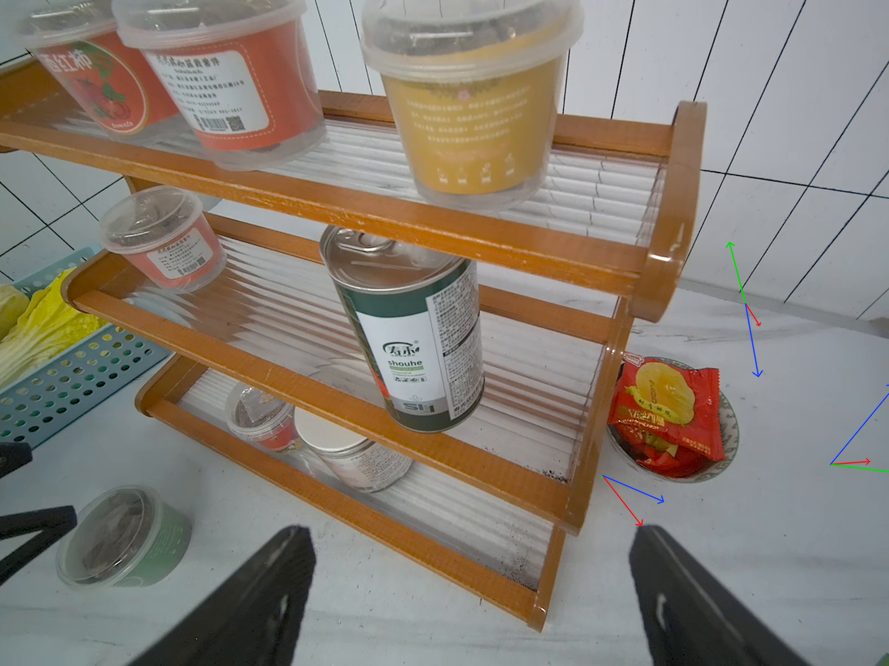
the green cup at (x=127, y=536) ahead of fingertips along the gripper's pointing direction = 6.0 inches
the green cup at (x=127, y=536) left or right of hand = left
